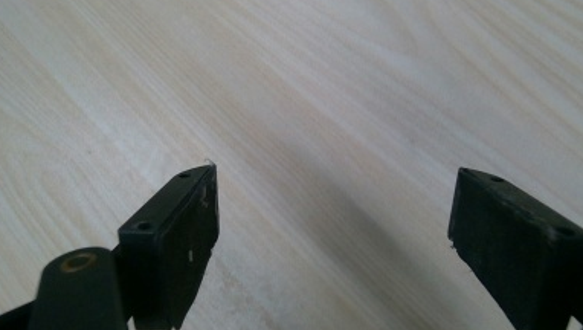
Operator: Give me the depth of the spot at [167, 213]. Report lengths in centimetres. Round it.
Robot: 7 cm
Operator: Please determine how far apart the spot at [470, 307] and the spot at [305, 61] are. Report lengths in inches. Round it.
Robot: 5 in
